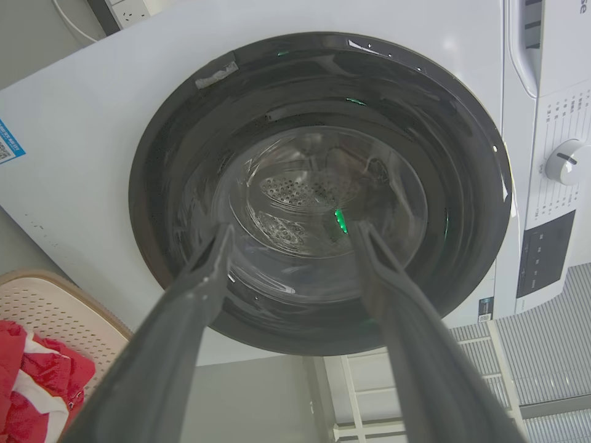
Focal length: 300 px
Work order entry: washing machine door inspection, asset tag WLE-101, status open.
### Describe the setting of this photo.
It is an indoor laundry area with a white front-loading washing machine.

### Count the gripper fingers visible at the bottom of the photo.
Two fingers

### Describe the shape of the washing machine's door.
The door is round.

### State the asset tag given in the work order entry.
WLE-101

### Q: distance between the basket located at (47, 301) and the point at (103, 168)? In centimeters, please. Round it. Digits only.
20

